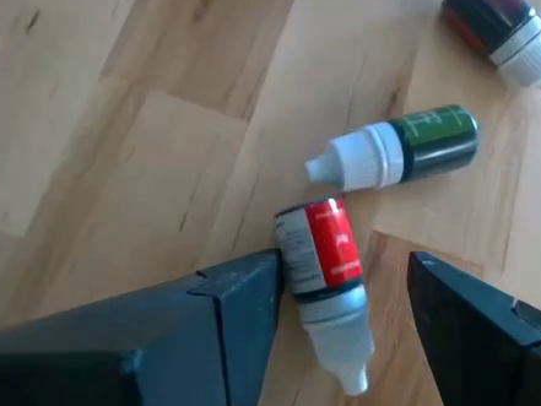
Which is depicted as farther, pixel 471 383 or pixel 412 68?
pixel 412 68

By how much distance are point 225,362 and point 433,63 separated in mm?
100

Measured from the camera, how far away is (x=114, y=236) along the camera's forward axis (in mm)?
99

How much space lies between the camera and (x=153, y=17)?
0.357 ft

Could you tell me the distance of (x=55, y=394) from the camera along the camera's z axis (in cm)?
3.9

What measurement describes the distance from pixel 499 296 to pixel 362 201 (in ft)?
0.139

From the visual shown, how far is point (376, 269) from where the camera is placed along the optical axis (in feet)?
0.337

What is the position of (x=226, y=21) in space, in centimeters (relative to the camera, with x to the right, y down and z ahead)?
(-1.2, -5.0, 11.0)

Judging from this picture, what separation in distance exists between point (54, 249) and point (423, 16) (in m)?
0.119

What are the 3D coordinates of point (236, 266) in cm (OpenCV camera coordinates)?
(-0.7, 1.3, 8.3)

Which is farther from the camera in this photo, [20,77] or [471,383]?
[20,77]

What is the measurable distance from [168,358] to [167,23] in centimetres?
9.3

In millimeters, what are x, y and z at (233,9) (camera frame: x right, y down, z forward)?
(-10, -54, 111)

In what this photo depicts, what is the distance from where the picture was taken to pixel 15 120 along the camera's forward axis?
0.102 m

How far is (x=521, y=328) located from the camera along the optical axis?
6.0cm

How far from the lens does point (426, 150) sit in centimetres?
9.3

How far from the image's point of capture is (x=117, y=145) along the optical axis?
10.3 cm

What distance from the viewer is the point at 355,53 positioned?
11.2 cm

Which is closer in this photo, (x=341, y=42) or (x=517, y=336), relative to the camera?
(x=517, y=336)

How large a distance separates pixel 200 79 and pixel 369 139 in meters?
0.048

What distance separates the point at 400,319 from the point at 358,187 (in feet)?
0.120
